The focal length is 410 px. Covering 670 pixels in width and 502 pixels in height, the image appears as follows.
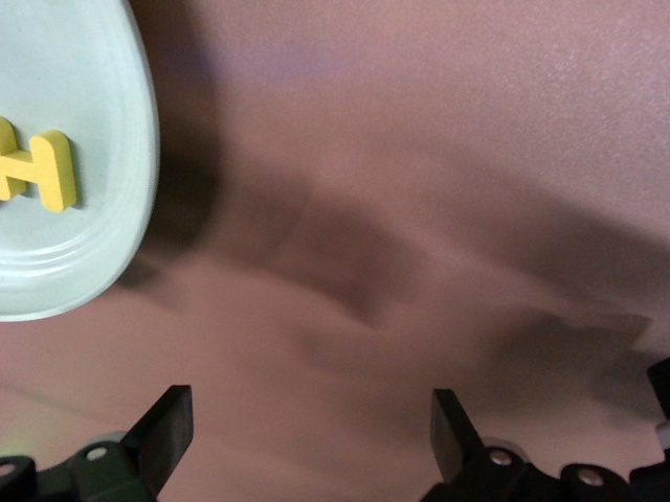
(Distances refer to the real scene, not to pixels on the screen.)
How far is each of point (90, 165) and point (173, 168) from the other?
3.2cm

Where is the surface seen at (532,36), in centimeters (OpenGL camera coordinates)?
(6.0, 6.8, -12.4)

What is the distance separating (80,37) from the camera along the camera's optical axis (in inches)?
5.21

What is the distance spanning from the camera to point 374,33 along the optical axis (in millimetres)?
127

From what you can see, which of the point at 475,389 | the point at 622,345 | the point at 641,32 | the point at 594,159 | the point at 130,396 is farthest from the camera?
the point at 130,396

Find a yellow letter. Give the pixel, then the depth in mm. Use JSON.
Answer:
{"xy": [42, 174], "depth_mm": 153}

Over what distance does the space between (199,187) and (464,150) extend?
102 millimetres

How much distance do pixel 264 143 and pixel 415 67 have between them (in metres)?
0.06

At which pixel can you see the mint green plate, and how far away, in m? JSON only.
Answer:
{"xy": [101, 268], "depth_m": 0.170}

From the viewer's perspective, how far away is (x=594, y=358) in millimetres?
191

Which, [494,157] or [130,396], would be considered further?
[130,396]

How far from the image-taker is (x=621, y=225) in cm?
15.4

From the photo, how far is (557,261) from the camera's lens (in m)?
0.17

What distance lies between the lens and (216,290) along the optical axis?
188 millimetres

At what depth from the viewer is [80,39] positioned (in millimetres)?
133

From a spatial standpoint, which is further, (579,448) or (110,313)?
(579,448)

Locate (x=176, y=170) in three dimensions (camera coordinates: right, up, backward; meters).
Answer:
(-0.063, 0.033, -0.158)

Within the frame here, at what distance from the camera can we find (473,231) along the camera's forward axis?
0.528ft

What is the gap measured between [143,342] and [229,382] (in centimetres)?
5.0
